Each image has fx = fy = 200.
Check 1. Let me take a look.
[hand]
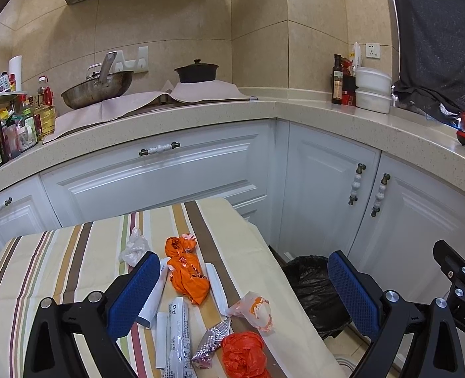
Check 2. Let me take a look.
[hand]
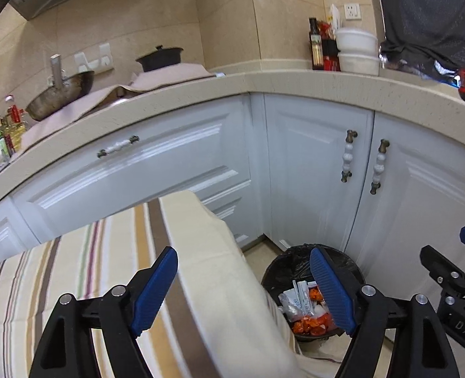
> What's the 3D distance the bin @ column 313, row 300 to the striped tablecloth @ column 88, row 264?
approx 0.536 meters
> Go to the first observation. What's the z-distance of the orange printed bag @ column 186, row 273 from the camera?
0.250 meters.
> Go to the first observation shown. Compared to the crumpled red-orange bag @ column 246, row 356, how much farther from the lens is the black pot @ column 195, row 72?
Approximately 0.567 meters.
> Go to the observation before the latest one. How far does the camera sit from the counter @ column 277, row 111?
It's about 0.650 meters away.
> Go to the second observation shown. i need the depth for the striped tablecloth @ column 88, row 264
0.281 meters or so.
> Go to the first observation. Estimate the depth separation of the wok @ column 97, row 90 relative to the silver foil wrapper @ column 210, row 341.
Depth difference is 0.327 meters.
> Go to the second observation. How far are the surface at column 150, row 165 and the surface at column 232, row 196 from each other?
My estimate is 0.321 meters.
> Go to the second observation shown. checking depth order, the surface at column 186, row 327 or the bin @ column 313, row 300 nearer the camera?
Going with the surface at column 186, row 327.
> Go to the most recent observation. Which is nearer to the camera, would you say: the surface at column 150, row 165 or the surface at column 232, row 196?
It looks like the surface at column 150, row 165 is nearer.
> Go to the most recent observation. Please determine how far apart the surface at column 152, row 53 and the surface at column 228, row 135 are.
approx 0.442 meters
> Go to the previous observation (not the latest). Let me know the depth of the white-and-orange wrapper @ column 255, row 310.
The camera is 0.197 meters from the white-and-orange wrapper @ column 255, row 310.
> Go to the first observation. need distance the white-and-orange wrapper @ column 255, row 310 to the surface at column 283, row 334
I get 0.061 meters.
